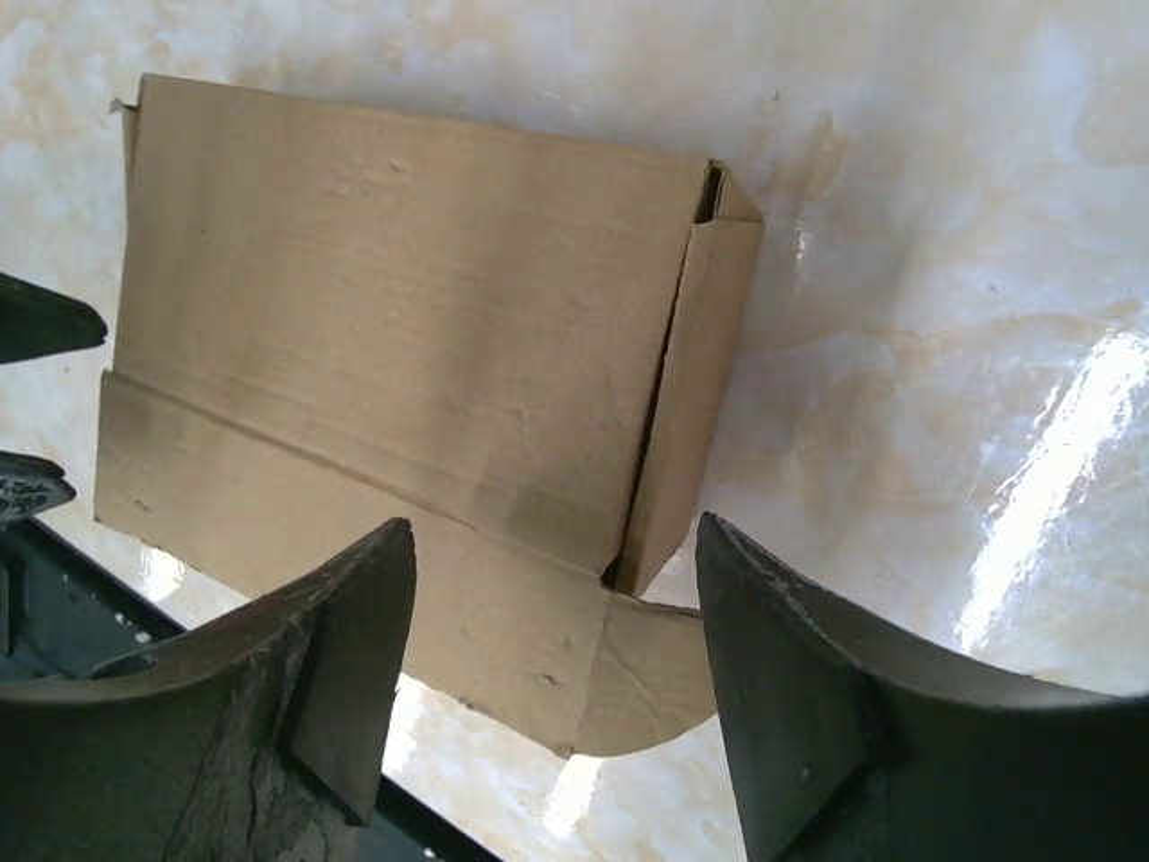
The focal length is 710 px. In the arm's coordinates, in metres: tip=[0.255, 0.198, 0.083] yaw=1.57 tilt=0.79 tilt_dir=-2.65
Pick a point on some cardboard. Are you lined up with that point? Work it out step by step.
Cardboard: pixel (456, 327)
Where the gripper would land if lowered vertically: (577, 518)
Error right in the image ~ -0.033 m
Error up in the image ~ 0.041 m
Image right, in the arm's axes = (cos(yaw), sin(yaw)) = (cos(1.57), sin(1.57)) = (0.001, 1.000)
Image up, in the arm's axes = (-sin(yaw), cos(yaw)) = (-1.000, 0.001)
Move = error right * image right + error up * image up = -0.033 * (0.001, 1.000) + 0.041 * (-1.000, 0.001) = (-0.041, -0.033) m
Target = tip + move = (0.255, 0.198) + (-0.041, -0.033) = (0.214, 0.165) m
Distance to move = sqrt((-0.041)**2 + (-0.033)**2) = 0.053 m
Lined up (within 0.02 m)? 0.053 >= 0.02, so no
